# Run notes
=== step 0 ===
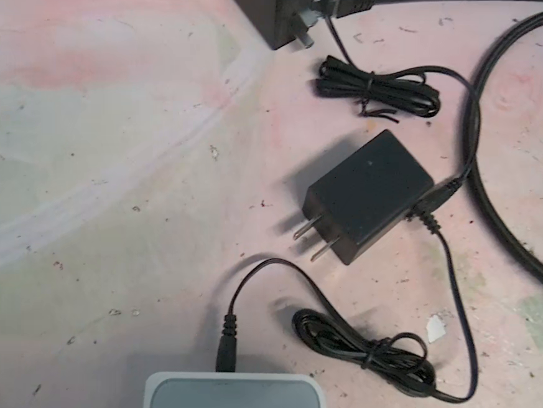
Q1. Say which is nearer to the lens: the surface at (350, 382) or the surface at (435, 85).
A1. surface at (350, 382)

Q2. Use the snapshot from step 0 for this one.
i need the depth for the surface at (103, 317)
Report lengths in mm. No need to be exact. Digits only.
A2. 185

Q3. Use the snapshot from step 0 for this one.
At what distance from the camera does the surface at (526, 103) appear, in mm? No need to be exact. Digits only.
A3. 250

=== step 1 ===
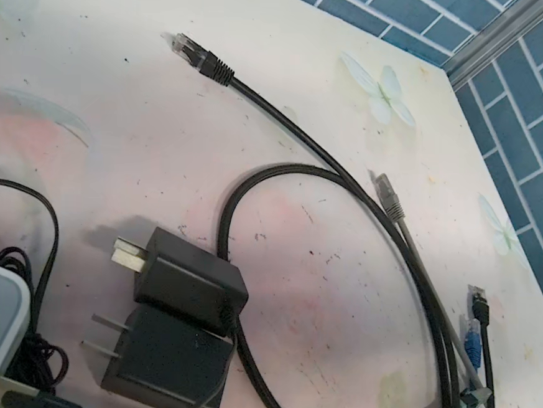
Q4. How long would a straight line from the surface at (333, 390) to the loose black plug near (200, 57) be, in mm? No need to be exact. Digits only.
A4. 235

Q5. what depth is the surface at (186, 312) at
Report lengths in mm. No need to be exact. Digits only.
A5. 206

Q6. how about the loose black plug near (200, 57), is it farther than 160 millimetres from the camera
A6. yes

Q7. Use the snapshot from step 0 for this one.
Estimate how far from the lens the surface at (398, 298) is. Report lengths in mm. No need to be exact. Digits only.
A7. 195

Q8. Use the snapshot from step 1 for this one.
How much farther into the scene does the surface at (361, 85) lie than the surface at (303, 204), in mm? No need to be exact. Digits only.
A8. 147

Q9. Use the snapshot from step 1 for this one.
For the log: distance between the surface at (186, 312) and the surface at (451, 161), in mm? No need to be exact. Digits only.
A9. 436

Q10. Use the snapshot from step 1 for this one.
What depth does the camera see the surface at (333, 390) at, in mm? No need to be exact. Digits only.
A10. 255

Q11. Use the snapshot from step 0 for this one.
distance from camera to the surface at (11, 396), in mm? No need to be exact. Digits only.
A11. 169

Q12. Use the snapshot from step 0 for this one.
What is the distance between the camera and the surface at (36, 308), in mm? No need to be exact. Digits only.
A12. 185

